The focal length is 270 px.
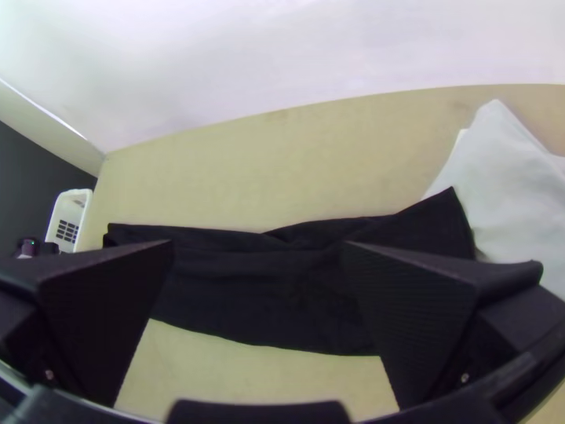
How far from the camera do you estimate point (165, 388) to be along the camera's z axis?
0.36m

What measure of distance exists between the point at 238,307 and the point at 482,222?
0.32 m

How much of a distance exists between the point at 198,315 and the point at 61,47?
0.70 metres

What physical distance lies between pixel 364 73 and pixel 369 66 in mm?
21

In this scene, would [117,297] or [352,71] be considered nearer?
[117,297]

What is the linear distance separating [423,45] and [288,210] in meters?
0.39

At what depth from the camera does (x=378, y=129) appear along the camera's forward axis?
1.189 ft

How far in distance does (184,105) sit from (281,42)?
0.34 meters

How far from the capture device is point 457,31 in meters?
0.32

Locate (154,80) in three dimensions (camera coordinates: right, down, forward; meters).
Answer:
(-0.312, -0.318, 0.551)

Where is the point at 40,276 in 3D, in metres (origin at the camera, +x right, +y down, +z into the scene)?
(-0.051, 0.016, 0.039)

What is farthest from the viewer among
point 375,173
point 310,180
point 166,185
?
point 166,185

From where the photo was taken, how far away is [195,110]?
0.66m

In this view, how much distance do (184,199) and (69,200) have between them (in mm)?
751

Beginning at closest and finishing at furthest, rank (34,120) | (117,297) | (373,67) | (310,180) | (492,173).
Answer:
(117,297) < (492,173) < (310,180) < (373,67) < (34,120)

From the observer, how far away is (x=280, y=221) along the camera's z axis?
384 millimetres

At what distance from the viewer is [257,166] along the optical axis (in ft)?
1.42

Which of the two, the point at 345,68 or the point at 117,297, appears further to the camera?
the point at 345,68

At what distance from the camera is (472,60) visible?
1.200 feet

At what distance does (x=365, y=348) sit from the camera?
0.913 ft

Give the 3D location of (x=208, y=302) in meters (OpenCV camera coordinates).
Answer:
(-0.108, 0.138, 0.379)

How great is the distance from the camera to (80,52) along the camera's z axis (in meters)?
0.43

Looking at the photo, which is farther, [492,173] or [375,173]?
[375,173]
